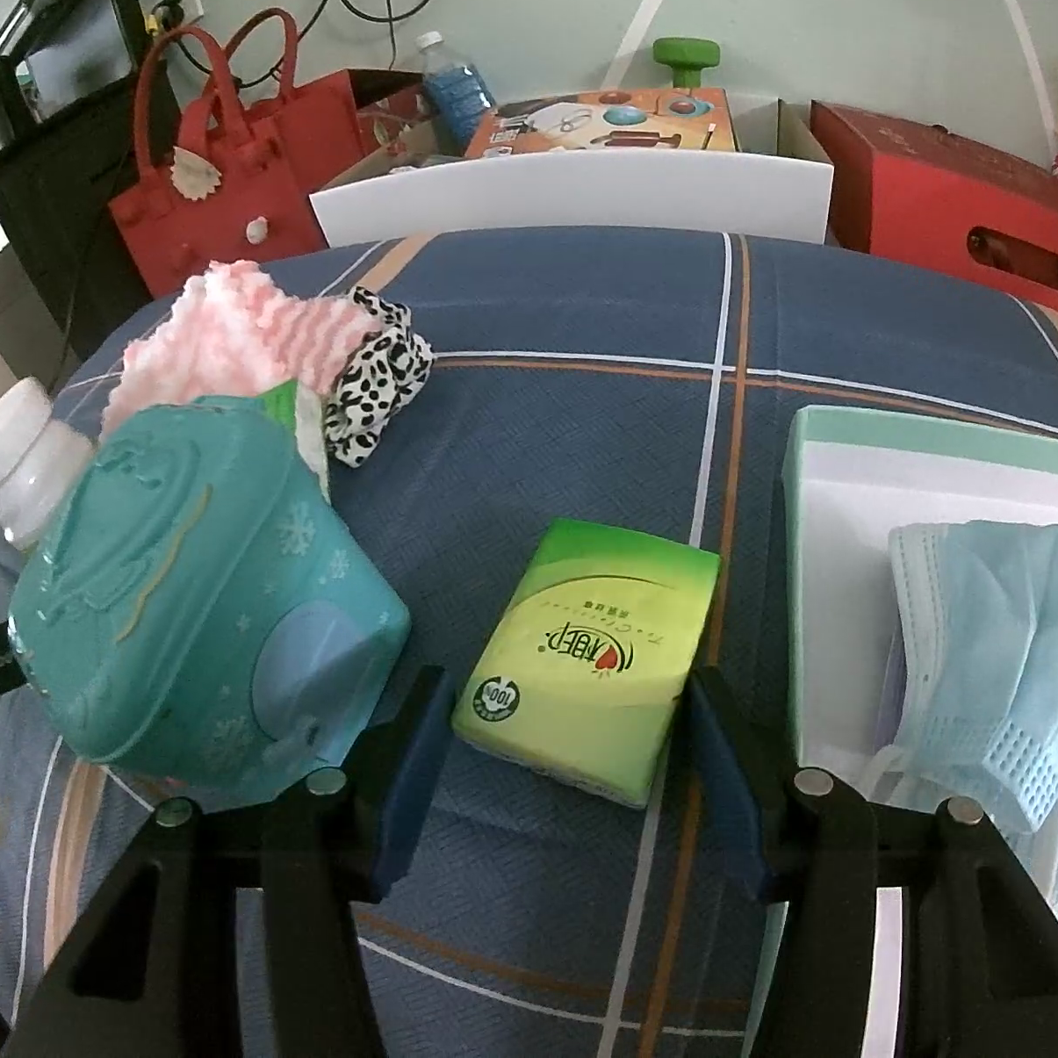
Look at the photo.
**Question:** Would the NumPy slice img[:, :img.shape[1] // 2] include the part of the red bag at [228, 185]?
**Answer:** yes

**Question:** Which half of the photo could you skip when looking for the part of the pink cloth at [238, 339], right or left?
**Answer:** right

